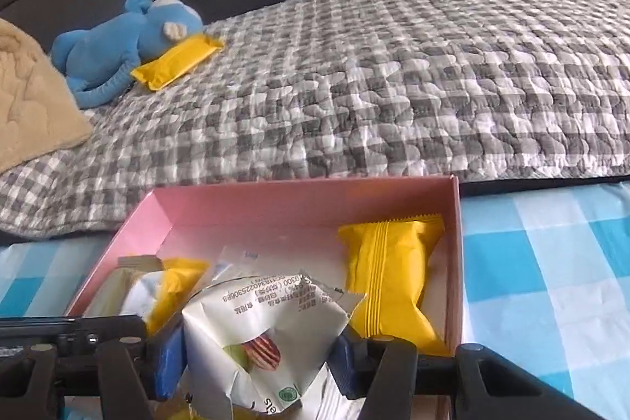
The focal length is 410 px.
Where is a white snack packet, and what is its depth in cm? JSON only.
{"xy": [260, 335], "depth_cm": 12.8}
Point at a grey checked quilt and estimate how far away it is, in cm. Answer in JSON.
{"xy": [500, 71], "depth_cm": 28.2}
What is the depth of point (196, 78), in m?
0.513
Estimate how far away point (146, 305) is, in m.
0.220
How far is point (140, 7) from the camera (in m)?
0.634
